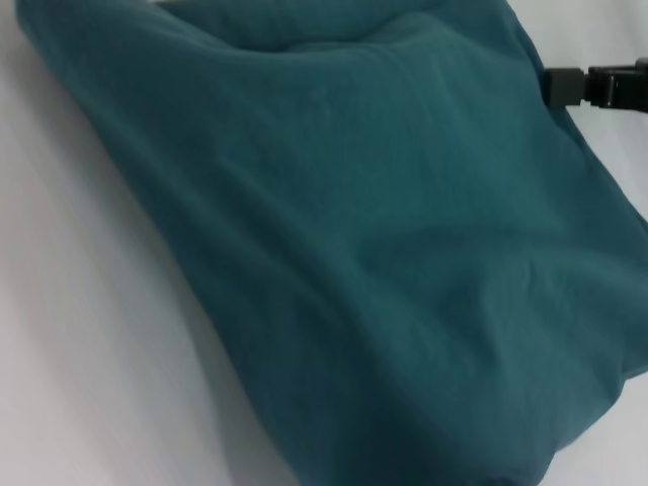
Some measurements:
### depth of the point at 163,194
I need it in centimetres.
17.9 cm

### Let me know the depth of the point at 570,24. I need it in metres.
0.443 m

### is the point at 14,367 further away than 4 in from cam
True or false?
true

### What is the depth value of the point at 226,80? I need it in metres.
0.190 m

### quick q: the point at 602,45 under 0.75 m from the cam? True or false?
true

